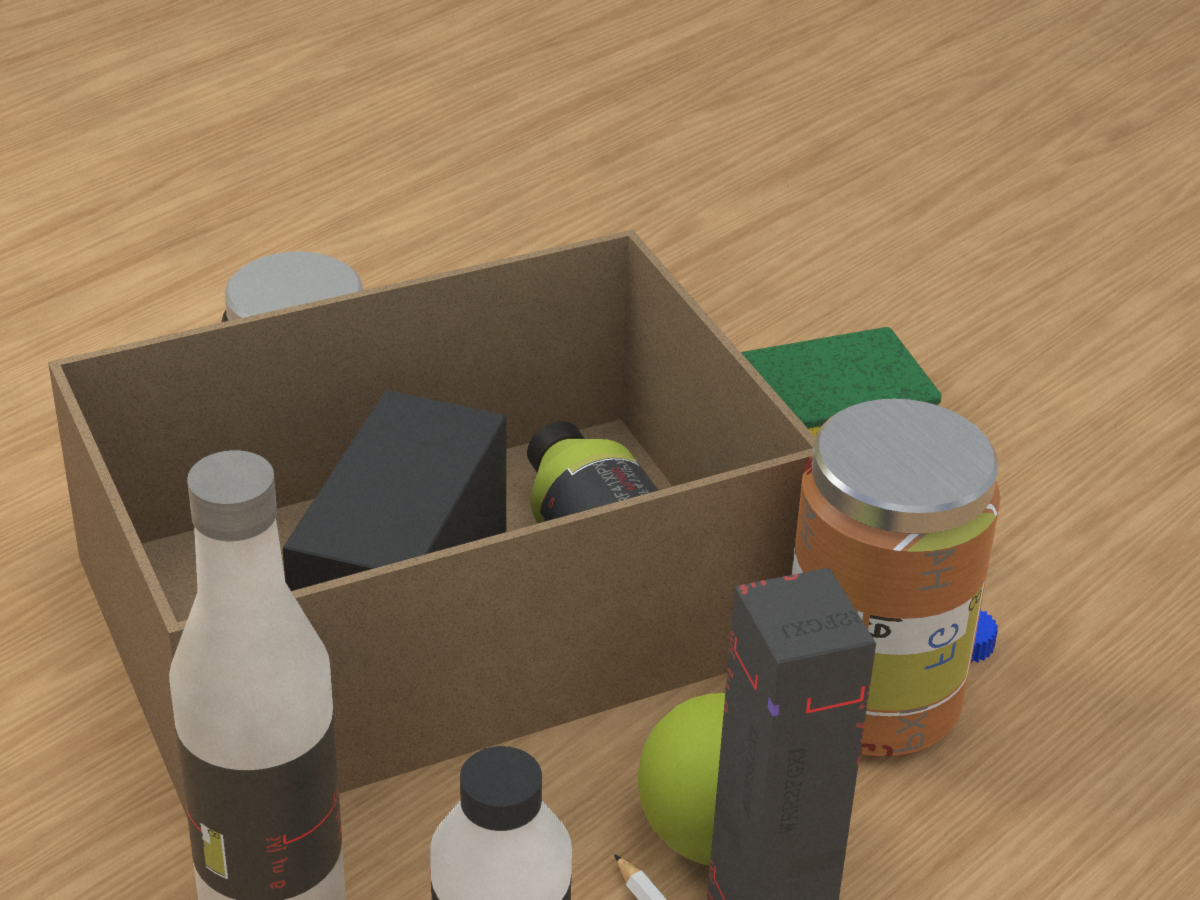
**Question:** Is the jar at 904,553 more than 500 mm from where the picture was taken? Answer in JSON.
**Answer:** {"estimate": true}

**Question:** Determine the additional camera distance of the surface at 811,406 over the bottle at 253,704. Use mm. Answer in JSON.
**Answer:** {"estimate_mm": 338}

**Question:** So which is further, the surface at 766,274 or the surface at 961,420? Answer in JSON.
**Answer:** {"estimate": "surface at 766,274"}

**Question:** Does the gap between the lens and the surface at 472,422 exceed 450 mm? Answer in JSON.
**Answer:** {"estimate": true}

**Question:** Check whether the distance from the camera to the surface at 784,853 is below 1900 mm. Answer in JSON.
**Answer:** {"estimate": true}

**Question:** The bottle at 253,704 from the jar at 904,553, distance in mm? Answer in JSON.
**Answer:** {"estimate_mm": 280}

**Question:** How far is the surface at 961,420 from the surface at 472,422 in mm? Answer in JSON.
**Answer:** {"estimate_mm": 233}

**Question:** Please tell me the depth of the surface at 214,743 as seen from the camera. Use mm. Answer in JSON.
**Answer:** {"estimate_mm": 793}

